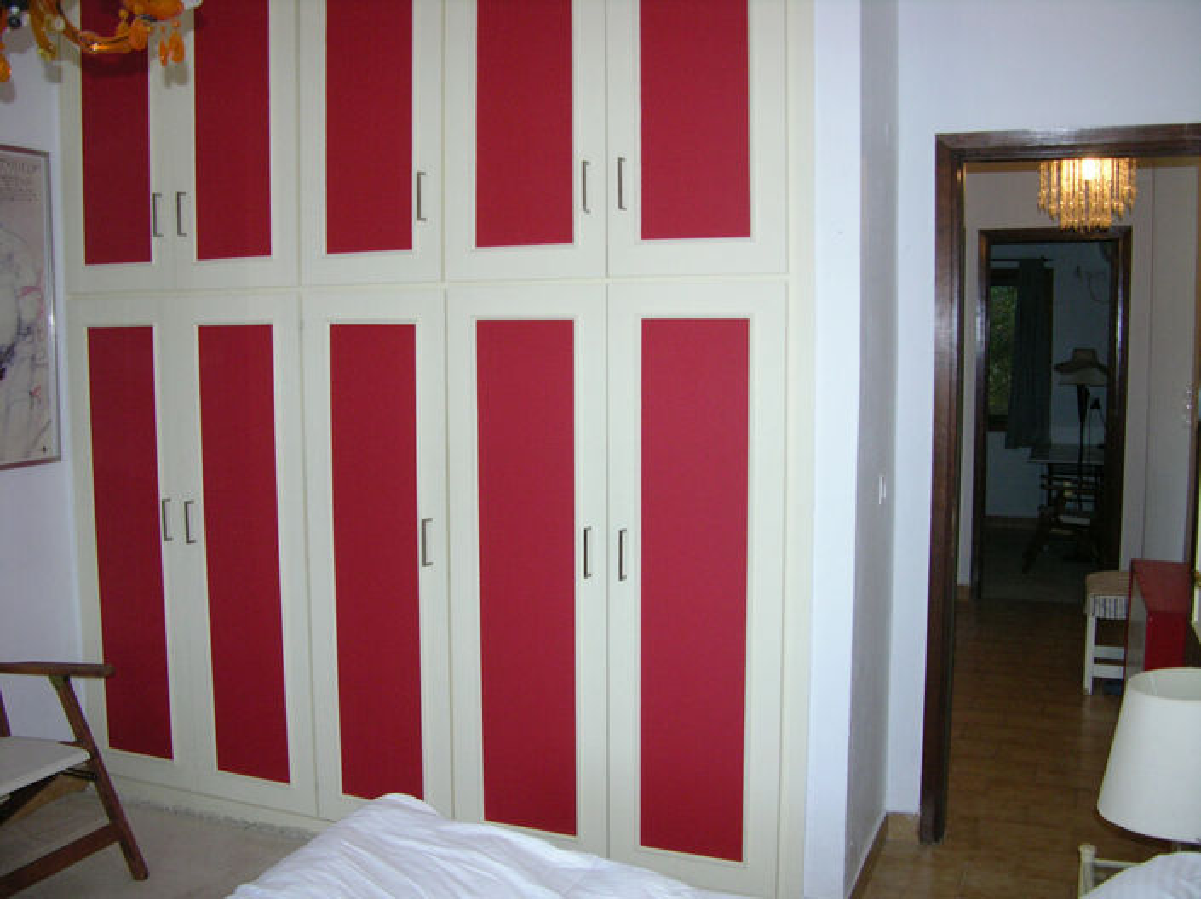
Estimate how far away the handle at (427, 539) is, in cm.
342.4
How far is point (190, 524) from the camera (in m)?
3.779
